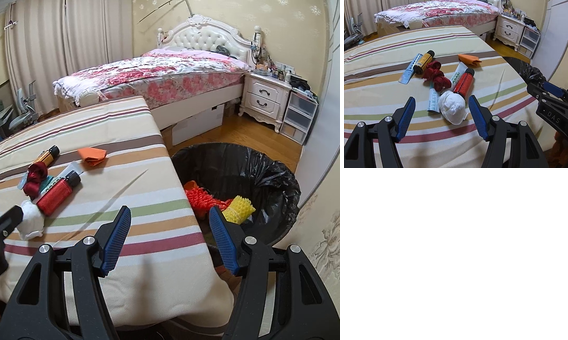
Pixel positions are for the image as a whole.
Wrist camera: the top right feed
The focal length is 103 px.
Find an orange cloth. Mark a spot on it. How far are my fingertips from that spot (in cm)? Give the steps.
Where the fingertips would meet: pixel (441, 99), depth ≈ 13.1 cm
Orange cloth: pixel (469, 59), depth ≈ 22.2 cm
Ahead = object depth - fingertip depth = 22.2 - 13.1 = 9.1 cm
Right of the fingertips ≈ 6.2 cm
Down from the fingertips ≈ -6.4 cm
Straight-line distance = √(ahead² + right² + down²) = √(9.1² + 6.2² + (-6.4)²) = 12.7 cm
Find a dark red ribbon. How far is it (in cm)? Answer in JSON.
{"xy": [436, 75], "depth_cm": 17.2}
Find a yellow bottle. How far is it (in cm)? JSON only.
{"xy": [423, 61], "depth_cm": 21.6}
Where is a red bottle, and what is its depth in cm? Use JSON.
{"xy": [464, 82], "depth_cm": 17.1}
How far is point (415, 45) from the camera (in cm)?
31.4
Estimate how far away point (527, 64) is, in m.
0.355
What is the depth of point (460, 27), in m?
0.439
